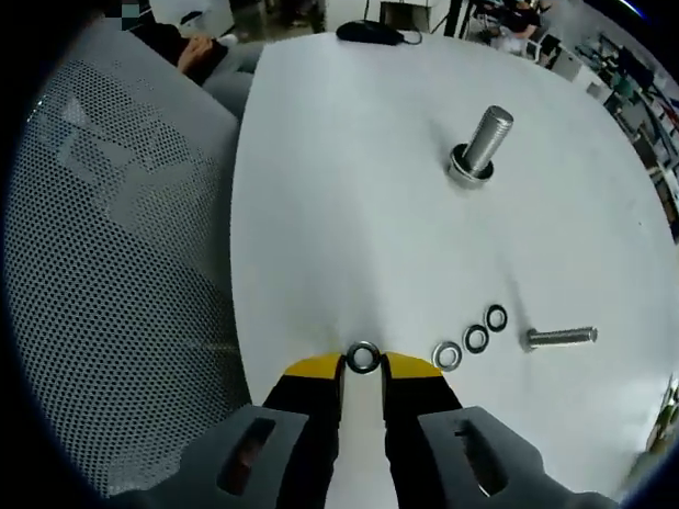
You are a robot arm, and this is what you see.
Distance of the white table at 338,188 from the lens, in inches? Approximately 6.2in.
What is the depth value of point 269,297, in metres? Approximately 0.137m.
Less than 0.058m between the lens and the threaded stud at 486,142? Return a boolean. False
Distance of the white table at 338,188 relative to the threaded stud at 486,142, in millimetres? Approximately 107mm.
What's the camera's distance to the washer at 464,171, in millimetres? Approximately 143mm.
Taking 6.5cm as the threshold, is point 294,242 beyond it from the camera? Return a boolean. True
